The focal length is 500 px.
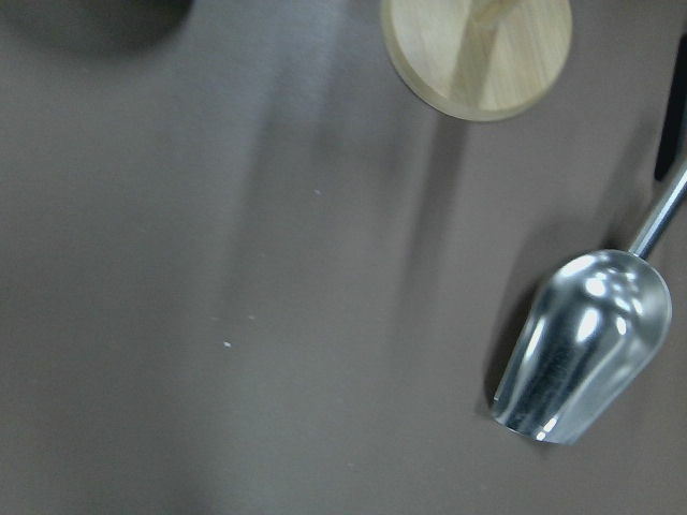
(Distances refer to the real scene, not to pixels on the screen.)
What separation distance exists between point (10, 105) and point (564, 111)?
38.6 centimetres

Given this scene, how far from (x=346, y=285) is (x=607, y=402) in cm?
20.4

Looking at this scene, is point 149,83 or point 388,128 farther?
point 388,128

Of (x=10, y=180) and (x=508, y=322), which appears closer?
(x=10, y=180)

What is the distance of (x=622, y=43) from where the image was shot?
15.57 inches

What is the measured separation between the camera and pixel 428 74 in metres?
0.36

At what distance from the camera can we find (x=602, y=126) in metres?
0.39

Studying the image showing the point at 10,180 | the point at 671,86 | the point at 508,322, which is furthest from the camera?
the point at 671,86

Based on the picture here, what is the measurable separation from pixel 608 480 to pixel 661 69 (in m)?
0.33

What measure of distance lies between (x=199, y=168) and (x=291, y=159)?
6.2 cm

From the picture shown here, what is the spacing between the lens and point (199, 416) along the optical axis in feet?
1.06

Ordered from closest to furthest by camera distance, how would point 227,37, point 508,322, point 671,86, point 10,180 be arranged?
point 10,180 → point 227,37 → point 508,322 → point 671,86

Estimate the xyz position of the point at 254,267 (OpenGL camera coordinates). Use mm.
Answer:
(-60, -8, -333)

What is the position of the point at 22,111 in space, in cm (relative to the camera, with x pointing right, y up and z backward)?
(-20.2, 9.1, -31.0)

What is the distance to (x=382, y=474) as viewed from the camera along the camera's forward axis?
0.34 m

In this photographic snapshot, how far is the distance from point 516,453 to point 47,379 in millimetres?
322

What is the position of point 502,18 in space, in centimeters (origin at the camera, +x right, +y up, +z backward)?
(11.7, 17.6, -36.7)

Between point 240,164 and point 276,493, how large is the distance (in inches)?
8.68

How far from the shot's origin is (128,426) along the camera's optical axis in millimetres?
314

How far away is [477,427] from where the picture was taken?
14.11 inches

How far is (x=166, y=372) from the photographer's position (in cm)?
32.0

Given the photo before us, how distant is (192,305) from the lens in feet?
1.06

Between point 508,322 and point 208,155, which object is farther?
point 508,322
